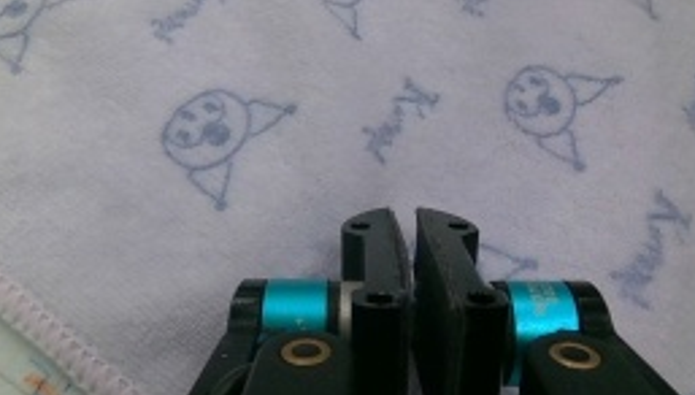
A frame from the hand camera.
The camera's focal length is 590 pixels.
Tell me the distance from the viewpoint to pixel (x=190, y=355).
Estimated at 10.4 cm.
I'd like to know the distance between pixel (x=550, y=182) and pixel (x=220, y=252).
Roughly 7.2 cm in a straight line.
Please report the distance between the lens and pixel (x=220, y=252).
Maybe 11.5 cm.
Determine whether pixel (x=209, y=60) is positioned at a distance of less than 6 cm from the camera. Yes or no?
no
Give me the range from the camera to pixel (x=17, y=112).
12.8 cm.
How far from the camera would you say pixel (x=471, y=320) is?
I'd estimate 7.3 cm.
